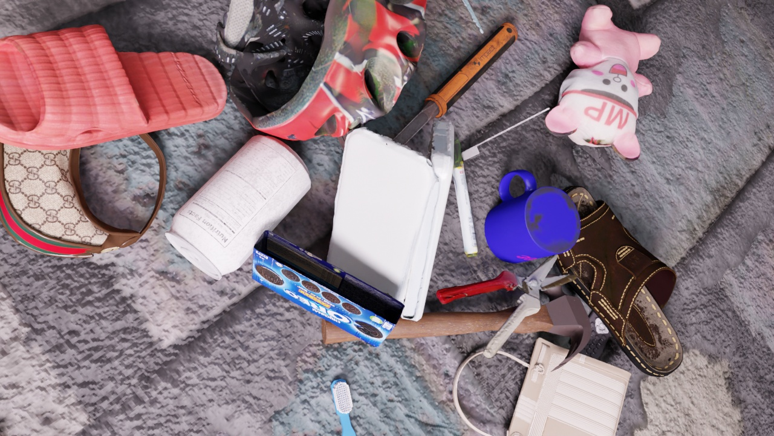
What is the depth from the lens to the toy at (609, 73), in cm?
77.4
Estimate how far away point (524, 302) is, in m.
0.635
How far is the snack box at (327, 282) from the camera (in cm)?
54.2
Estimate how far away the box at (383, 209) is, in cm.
54.8
